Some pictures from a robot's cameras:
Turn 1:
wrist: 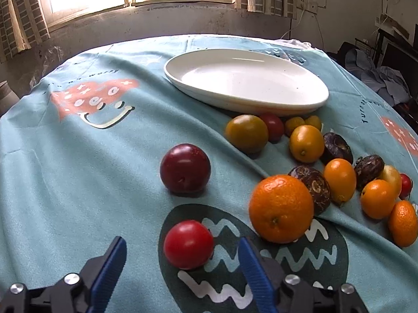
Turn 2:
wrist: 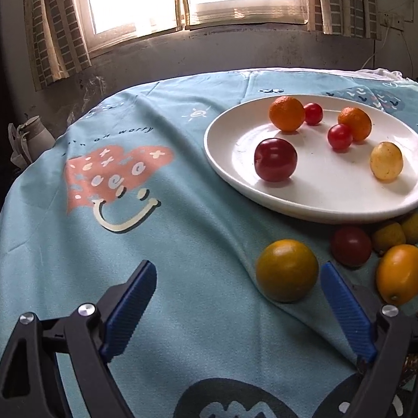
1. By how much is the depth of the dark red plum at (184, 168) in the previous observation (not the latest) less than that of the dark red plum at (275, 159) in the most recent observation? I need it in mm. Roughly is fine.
53 millimeters
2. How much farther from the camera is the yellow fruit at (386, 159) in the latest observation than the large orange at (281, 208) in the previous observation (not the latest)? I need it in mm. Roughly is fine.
77 millimeters
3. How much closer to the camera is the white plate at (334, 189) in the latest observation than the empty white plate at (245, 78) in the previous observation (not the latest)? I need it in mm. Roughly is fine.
89 millimeters
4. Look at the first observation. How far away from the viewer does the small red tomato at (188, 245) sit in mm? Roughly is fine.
115 millimeters
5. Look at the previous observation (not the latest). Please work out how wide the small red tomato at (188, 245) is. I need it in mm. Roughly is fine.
31 millimeters
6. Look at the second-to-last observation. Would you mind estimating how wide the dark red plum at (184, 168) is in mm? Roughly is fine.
38 millimeters
